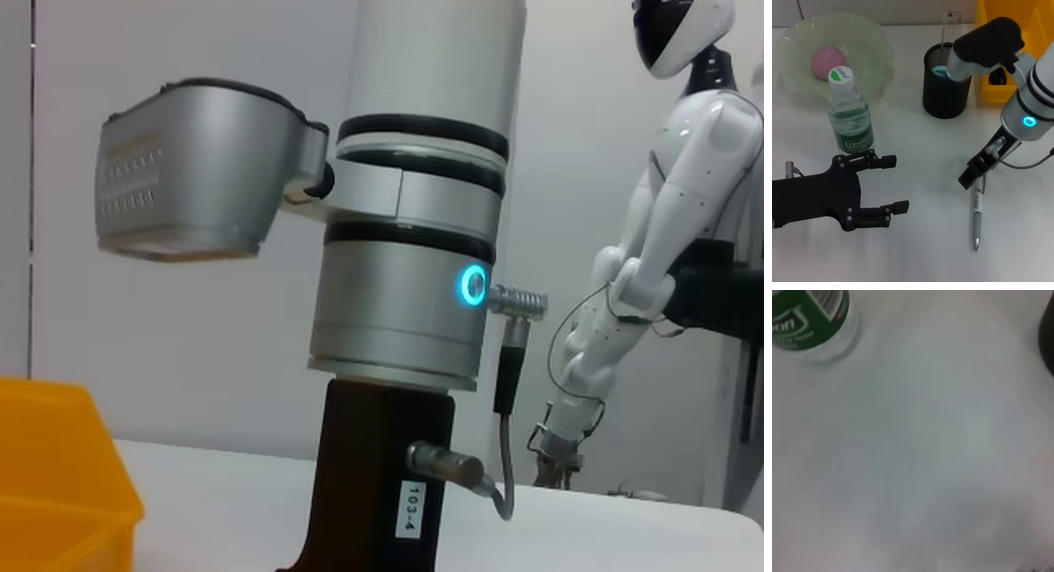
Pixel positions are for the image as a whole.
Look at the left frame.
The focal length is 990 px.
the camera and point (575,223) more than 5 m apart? No
